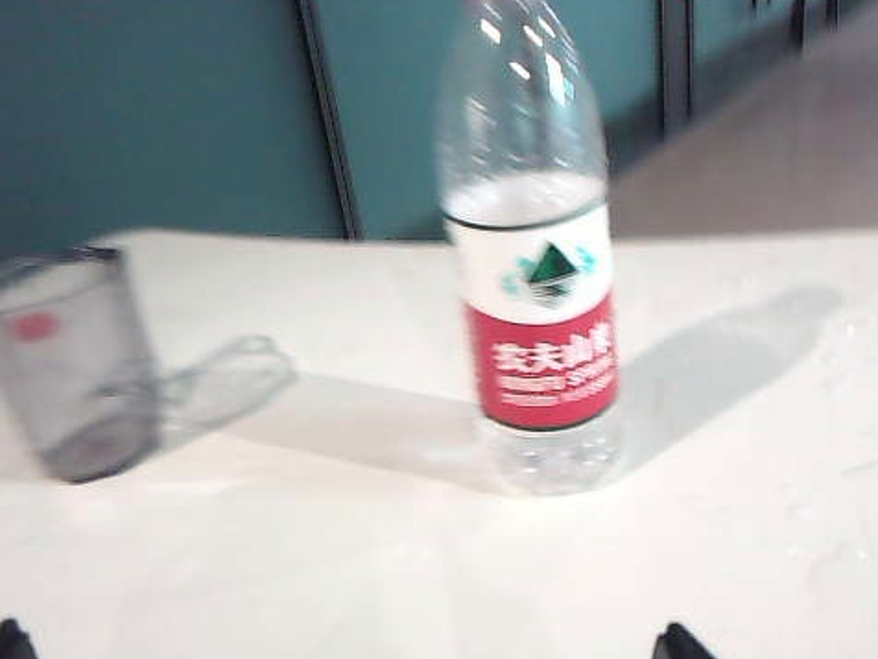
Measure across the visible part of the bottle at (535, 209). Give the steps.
Actual size ~ 6.2 cm
Opposite edges: (445, 215), (606, 205)
Size in pixels = sqrt((606 - 445)**2 + (215 - 205)**2) = 161 px
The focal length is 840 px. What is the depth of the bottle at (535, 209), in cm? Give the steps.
Depth = focal length * actual size / size in pixels = 840 * 6.2 / 161 = 32.3 cm
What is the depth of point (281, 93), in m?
2.02
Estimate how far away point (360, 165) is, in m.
2.29
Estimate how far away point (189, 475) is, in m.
0.43
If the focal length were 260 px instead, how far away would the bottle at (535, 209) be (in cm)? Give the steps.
Depth = focal length * actual size / size in pixels = 260 * 6.2 / 161 = 10.0 cm
